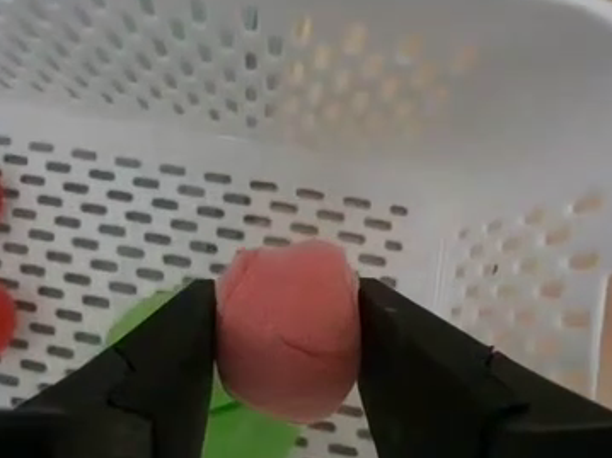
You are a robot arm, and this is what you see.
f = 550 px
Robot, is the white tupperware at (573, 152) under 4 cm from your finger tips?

Nope.

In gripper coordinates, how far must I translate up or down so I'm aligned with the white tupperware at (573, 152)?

Up by 2.8 cm.

